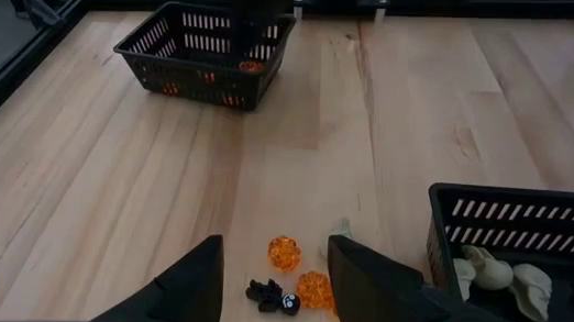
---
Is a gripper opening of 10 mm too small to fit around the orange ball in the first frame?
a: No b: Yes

b

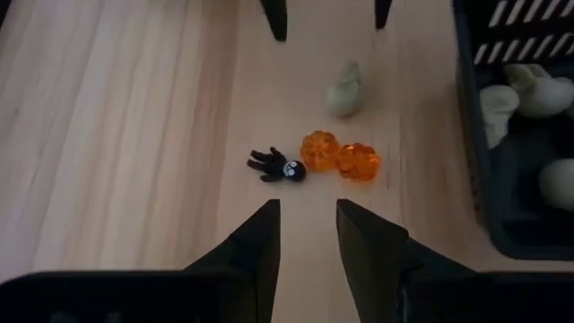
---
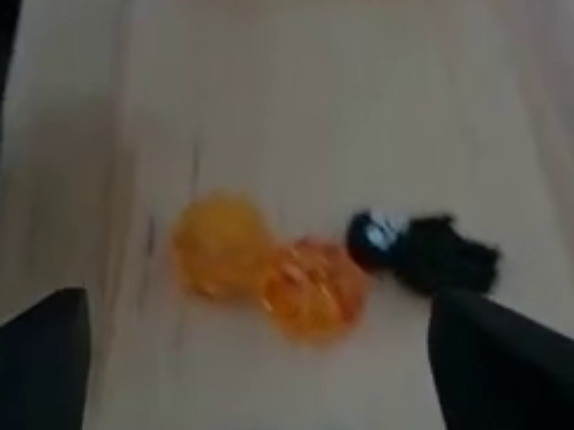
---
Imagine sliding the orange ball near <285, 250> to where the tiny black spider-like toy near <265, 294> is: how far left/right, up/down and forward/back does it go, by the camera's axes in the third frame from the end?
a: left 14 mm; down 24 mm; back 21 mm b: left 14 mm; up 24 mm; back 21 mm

a

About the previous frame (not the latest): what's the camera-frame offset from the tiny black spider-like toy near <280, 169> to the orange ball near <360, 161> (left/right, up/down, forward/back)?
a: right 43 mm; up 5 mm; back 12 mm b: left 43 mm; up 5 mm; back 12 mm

a

